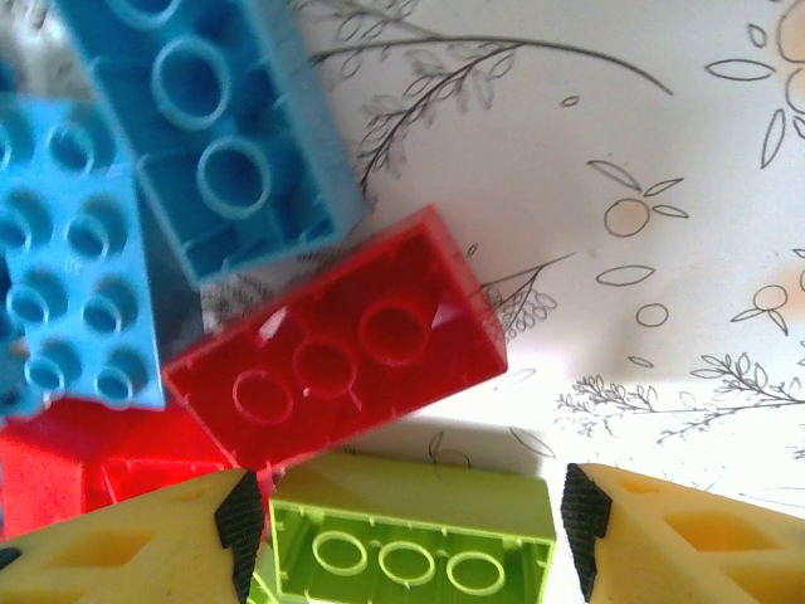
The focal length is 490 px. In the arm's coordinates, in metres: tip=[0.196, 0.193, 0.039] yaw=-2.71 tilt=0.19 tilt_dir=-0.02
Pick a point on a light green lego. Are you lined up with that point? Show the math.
Light green lego: at (403, 554)
Going straight down, the gripper lands at: (431, 403)
Gap right in the picture: about -0.005 m
Gap up in the picture: about -0.032 m
Picture right, in the arm's axes = (cos(yaw), sin(yaw)) = (cos(-2.71), sin(-2.71)) = (-0.908, -0.418)
Picture up, in the arm's axes = (-sin(yaw), cos(yaw)) = (0.418, -0.908)
Move = gap right * picture right + gap up * picture up = -0.005 * (-0.908, -0.418) + (-0.032) * (0.418, -0.908) = (-0.009, 0.031) m
New position = tip + move = (0.196, 0.193) + (-0.009, 0.031) = (0.187, 0.224) m
Length of the move = sqrt((-0.009)^2 + 0.031^2) = 0.032 m
Lined up (within 0.02 m)? 0.032 >= 0.02, so no
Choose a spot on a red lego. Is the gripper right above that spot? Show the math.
Red lego: at (333, 360)
Going straight down, the gripper lands at: (431, 403)
Gap right in the picture: about -0.017 m
Gap up in the picture: about 0.021 m
Picture right, in the arm's axes = (cos(yaw), sin(yaw)) = (cos(-2.71), sin(-2.71)) = (-0.908, -0.418)
Picture up, in the arm's axes = (-sin(yaw), cos(yaw)) = (0.418, -0.908)
Move = gap right * picture right + gap up * picture up = -0.017 * (-0.908, -0.418) + 0.021 * (0.418, -0.908) = (0.024, -0.012) m
New position = tip + move = (0.196, 0.193) + (0.024, -0.012) = (0.220, 0.181) m
Length of the move = sqrt(0.024^2 + (-0.012)^2) = 0.027 m
Lined up (within 0.02 m)? 0.027 >= 0.02, so no
